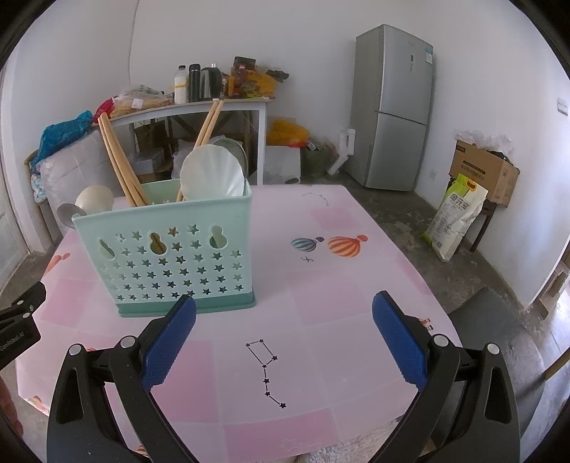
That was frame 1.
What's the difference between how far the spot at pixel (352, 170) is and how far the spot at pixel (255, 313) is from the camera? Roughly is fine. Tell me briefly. 1.9 meters, approximately.
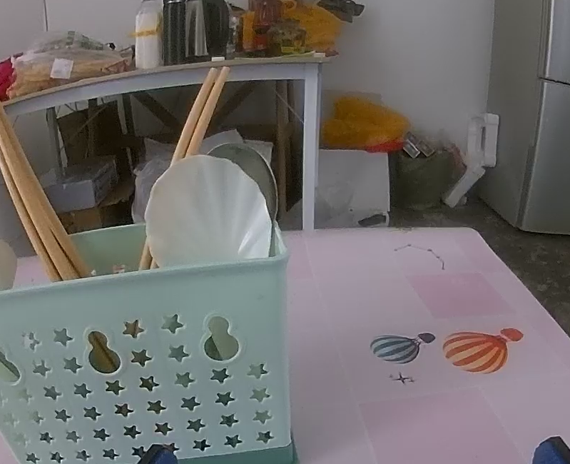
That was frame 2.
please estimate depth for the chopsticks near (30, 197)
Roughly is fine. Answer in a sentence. It's 0.2 meters away.
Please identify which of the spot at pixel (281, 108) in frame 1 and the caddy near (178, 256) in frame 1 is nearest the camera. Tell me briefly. The caddy near (178, 256) in frame 1, I think.
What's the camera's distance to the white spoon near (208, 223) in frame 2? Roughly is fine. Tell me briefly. Somewhere near 0.2 meters.
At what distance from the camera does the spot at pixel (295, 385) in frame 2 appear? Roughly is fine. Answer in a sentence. The camera is 0.3 meters from the spot at pixel (295, 385) in frame 2.
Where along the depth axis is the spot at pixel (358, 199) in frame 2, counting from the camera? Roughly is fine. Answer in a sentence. It's about 1.9 meters away.
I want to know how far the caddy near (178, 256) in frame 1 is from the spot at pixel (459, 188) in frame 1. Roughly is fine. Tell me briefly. About 1.6 meters, straight-line.
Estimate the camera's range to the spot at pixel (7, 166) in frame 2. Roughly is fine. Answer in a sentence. It's roughly 0.2 meters from the lens.
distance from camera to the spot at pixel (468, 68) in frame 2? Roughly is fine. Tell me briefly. Maybe 2.2 meters.
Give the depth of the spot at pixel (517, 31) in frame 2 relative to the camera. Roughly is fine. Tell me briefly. About 1.8 meters from the camera.
